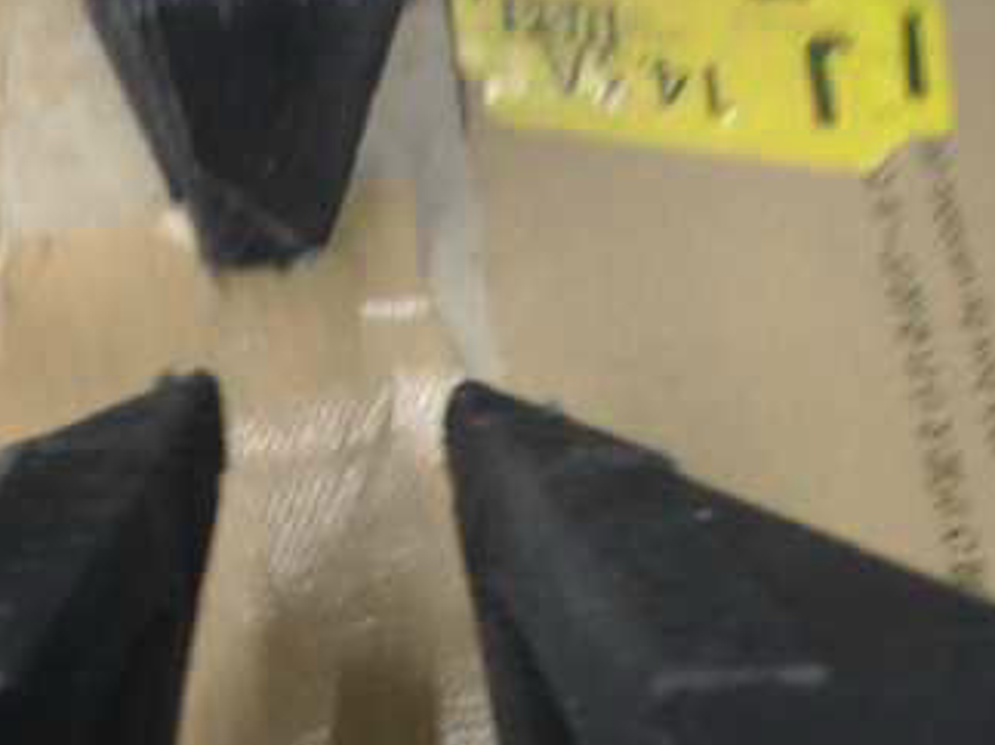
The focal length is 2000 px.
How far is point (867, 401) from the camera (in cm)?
20.6
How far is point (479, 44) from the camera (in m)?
0.226
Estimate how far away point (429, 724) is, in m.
0.177
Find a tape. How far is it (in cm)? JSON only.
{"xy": [324, 512], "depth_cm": 18.8}
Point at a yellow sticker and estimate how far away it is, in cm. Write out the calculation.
Position in the image: (700, 41)
Opposite edges: (456, 10), (951, 74)
Span in the image = √((951 − 456)² + (74 − 10)²) = 499 px
True span ≈ 5.9 cm
Depth = focal length × true span / span in the image = 2000 × 5.9 / 499 = 23.6 cm
